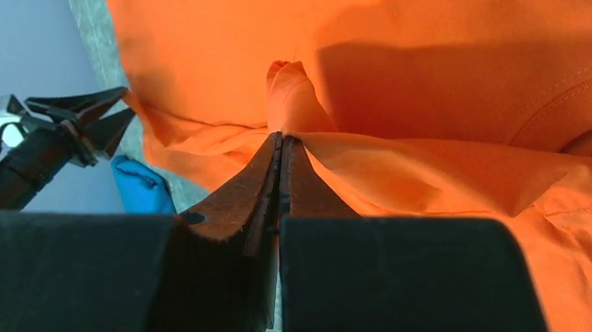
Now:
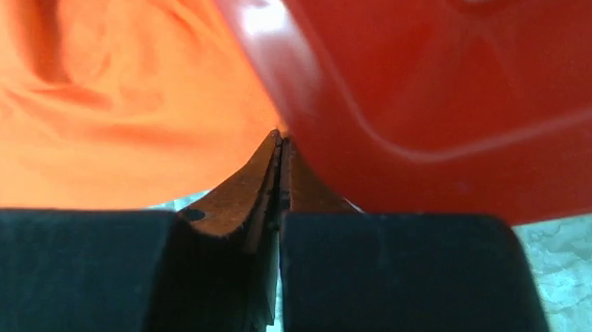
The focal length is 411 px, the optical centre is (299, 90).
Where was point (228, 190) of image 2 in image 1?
on the gripper
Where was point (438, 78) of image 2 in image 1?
out of view
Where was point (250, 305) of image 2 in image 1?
on the gripper
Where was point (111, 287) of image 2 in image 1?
on the gripper
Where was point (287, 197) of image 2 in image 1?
on the gripper
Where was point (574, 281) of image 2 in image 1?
out of view
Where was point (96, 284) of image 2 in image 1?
on the gripper
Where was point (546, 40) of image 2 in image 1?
out of view
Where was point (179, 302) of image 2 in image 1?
on the gripper
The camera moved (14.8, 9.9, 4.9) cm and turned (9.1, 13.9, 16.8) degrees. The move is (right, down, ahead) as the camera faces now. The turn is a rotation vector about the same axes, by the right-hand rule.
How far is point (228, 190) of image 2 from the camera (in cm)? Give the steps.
Same point in image 1: it moves with the camera, so can't triangulate
Depth ≈ 9.0 cm
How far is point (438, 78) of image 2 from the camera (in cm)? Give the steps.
Same point in image 1: out of view, so can't triangulate
Depth ≈ 12.1 cm
